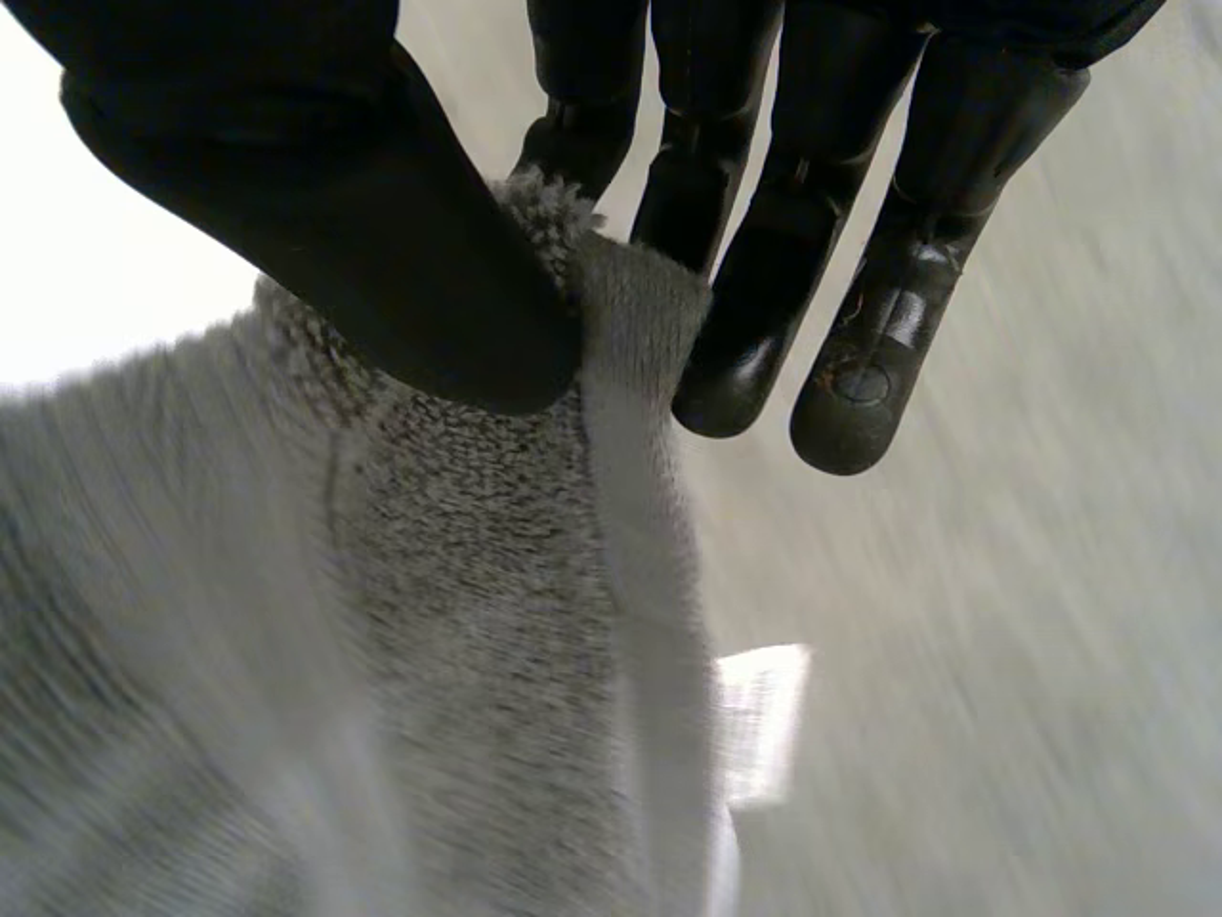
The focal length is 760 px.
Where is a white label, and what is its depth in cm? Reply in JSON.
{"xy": [760, 723], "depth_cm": 61.2}
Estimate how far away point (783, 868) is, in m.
0.613
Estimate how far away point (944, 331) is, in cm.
53.9
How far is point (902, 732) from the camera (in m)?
0.583
